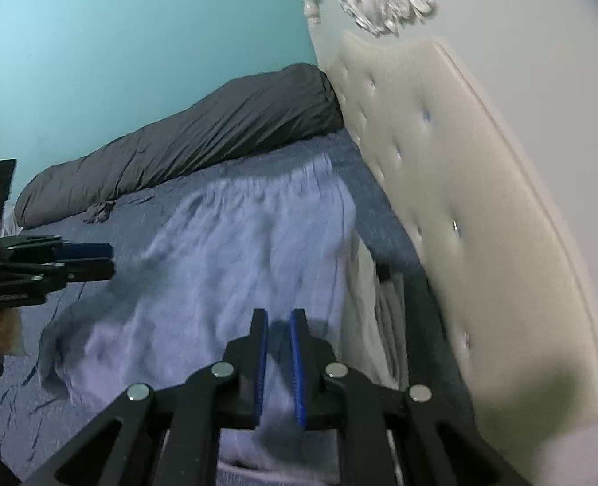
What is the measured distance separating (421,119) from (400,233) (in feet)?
0.715

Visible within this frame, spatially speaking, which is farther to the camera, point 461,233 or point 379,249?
point 379,249

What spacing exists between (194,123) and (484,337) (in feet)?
3.150

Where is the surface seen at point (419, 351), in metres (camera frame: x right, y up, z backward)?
(0.153, -0.135, -0.302)

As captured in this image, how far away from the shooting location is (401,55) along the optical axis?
0.274m

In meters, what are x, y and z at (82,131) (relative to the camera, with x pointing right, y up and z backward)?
(-1.086, 0.580, -0.974)

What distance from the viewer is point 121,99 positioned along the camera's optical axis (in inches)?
36.57

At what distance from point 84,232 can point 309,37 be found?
3.861 ft

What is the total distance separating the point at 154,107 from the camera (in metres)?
0.993

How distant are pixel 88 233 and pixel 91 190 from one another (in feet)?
0.719

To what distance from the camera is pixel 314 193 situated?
20.5cm

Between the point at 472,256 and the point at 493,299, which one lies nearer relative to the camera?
the point at 493,299

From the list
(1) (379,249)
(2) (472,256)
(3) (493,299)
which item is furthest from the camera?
(1) (379,249)

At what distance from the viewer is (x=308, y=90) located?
737mm

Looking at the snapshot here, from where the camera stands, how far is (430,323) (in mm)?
323

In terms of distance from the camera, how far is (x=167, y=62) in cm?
86.6

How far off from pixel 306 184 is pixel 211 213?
0.098 metres

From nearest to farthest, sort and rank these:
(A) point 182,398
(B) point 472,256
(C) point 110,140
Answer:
(A) point 182,398 < (B) point 472,256 < (C) point 110,140

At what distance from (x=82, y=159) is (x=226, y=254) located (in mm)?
1329

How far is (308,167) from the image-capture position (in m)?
0.233

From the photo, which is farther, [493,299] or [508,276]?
[493,299]

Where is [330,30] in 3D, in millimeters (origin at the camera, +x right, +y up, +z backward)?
(101, 598, -594)

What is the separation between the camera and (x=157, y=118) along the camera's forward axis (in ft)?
3.386
